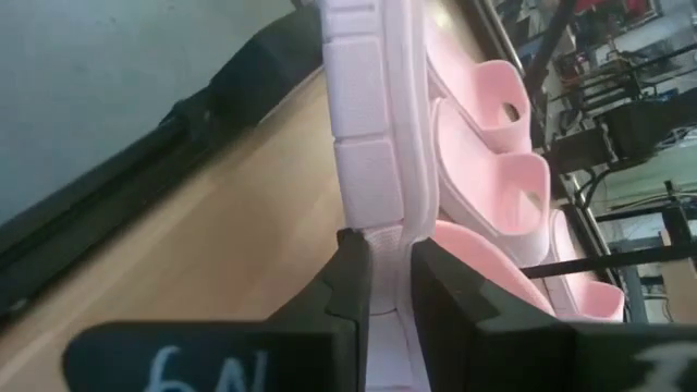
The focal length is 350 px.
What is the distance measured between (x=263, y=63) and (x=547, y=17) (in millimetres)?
543

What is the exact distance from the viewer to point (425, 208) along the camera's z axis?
0.312 feet

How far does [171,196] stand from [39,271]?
49mm

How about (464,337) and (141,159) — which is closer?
(464,337)

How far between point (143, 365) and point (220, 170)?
137 millimetres

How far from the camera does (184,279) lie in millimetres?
140

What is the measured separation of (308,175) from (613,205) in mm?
5500

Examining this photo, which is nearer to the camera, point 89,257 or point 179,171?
point 89,257

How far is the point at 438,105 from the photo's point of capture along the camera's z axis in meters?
0.28

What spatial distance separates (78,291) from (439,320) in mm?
116

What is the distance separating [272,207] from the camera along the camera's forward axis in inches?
7.05

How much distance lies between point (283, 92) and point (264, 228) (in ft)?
0.22

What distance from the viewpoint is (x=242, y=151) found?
0.17m

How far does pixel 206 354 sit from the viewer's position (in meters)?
0.03

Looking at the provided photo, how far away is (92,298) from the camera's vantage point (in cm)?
11.7

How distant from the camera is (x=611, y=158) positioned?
0.53 m

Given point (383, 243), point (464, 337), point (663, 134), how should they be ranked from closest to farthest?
point (464, 337) < point (383, 243) < point (663, 134)

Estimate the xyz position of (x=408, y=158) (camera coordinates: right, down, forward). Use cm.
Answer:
(1.6, -1.0, 9.2)

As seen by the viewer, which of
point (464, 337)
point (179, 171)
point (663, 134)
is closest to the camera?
point (464, 337)

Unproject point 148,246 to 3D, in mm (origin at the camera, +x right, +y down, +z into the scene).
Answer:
(-76, 19, 133)

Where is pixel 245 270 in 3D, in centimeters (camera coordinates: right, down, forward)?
(-4.7, 3.4, 15.9)

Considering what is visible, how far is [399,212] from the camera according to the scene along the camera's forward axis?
0.10 m

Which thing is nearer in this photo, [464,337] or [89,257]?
[464,337]
